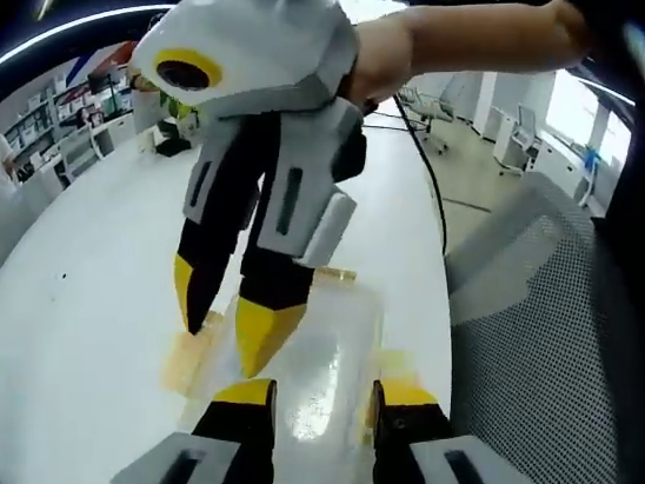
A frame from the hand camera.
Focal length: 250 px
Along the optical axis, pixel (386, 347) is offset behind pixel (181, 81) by 5.5 in.
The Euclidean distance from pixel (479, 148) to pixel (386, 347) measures 164.2 in.
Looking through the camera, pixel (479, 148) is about 125.7 in away.
